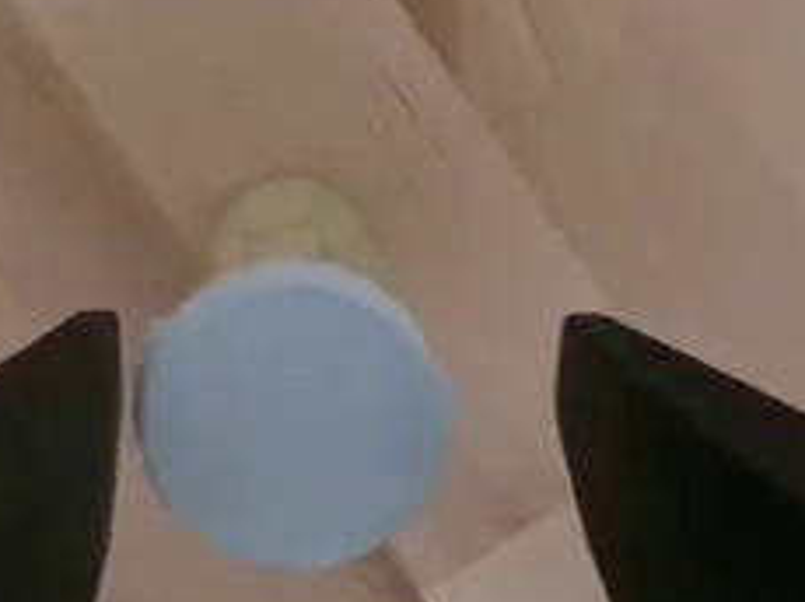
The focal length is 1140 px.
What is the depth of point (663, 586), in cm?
8.5
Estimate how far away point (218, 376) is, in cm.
9.2
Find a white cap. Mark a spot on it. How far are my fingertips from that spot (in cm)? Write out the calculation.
Where the fingertips would meet: at (360, 358), depth ≈ 10.9 cm
White cap: at (292, 383), depth ≈ 9.2 cm
Ahead = object depth - fingertip depth = 9.2 - 10.9 = -1.7 cm
Right of the fingertips ≈ -0.7 cm
Down from the fingertips ≈ -0.1 cm
Total distance = √(ahead² + right² + down²) = √((-1.7)² + (-0.7)² + (-0.1)²) = 1.8 cm
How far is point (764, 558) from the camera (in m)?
0.071
